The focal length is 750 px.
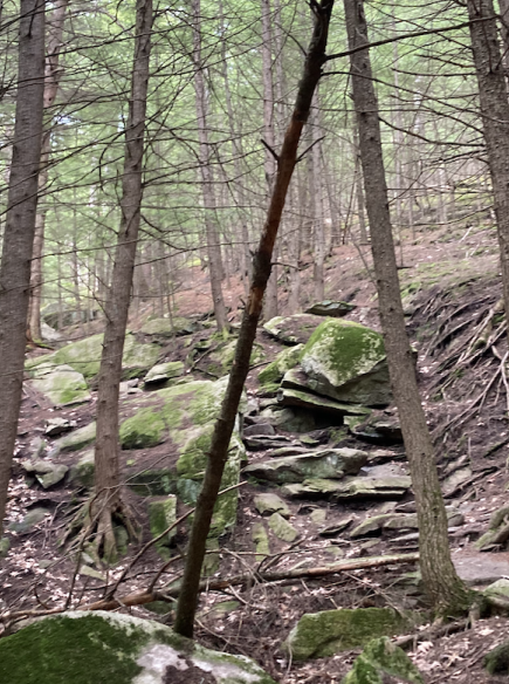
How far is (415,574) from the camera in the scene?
7064 millimetres

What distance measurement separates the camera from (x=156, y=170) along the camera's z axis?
9.72 metres

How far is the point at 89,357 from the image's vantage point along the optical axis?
15.7 m

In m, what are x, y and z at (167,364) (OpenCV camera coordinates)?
(-1.82, 0.49, 15.72)

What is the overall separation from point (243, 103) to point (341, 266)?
6.49 m

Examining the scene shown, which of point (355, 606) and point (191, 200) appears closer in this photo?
point (355, 606)

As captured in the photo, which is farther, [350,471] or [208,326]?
[208,326]

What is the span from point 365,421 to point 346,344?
1.42m

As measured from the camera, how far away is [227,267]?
101 feet

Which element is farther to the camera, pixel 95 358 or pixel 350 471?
pixel 95 358

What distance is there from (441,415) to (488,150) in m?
7.02

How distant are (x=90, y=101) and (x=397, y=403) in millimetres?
4030

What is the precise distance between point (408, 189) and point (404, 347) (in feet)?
4.71

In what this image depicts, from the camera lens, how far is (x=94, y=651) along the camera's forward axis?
4300mm

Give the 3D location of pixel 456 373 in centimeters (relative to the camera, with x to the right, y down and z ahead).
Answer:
(332, 51, 1218)

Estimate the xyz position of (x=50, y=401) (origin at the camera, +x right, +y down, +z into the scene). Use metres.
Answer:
(-3.63, 1.06, 13.31)

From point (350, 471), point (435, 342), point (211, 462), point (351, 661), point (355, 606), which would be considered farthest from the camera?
point (435, 342)

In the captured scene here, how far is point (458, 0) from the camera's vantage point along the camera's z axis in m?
4.81

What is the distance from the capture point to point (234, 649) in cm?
596

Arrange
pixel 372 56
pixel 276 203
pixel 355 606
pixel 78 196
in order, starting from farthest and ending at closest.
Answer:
pixel 78 196, pixel 372 56, pixel 355 606, pixel 276 203

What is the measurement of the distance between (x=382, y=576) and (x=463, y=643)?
5.70ft

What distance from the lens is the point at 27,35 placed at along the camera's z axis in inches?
293

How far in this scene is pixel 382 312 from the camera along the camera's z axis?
6480mm
